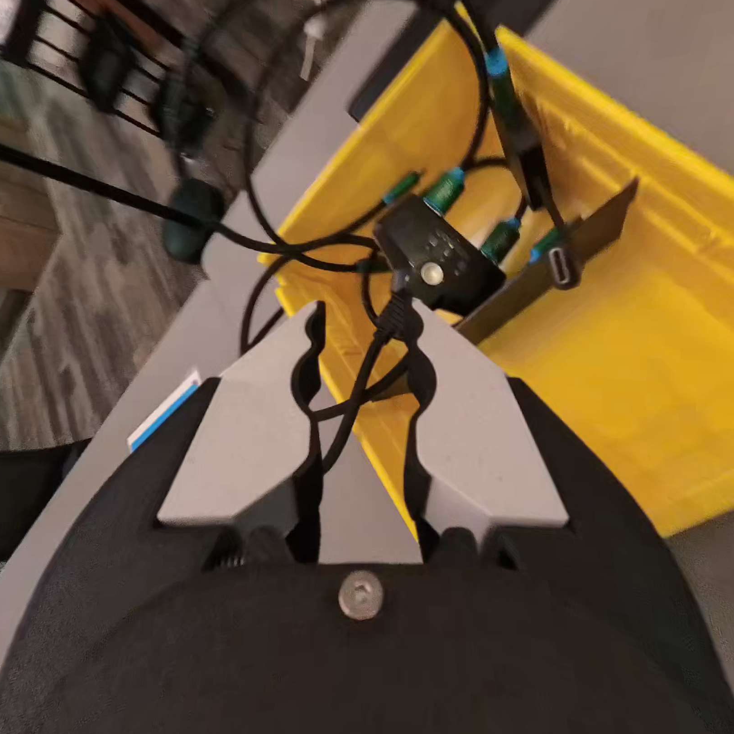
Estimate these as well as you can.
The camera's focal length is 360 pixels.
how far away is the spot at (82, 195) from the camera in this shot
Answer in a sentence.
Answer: The estimated depth of the spot at (82, 195) from the camera is 232.4cm.
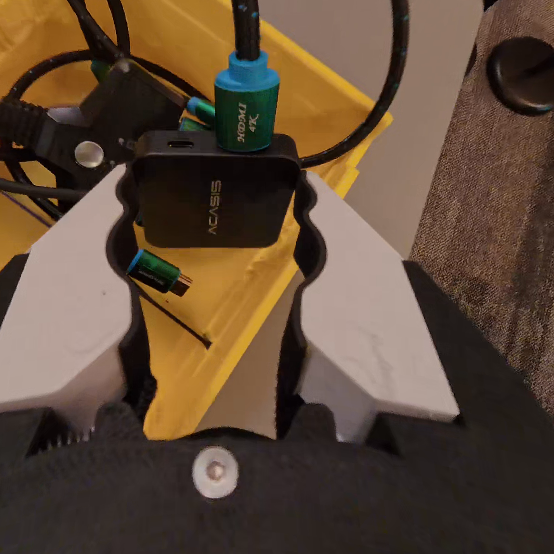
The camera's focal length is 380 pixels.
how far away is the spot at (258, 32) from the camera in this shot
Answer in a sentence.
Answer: The estimated depth of the spot at (258, 32) from the camera is 10.2cm.
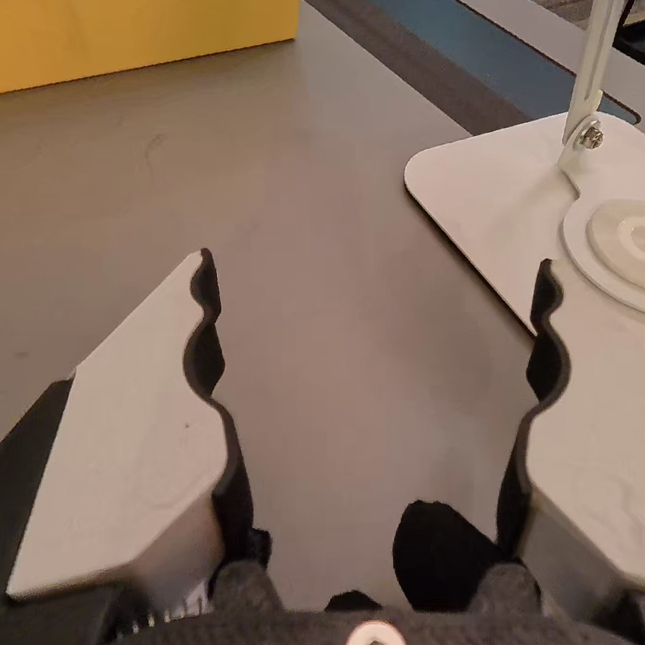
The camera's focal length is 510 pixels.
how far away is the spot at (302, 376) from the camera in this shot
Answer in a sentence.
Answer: The estimated depth of the spot at (302, 376) from the camera is 20.1cm.
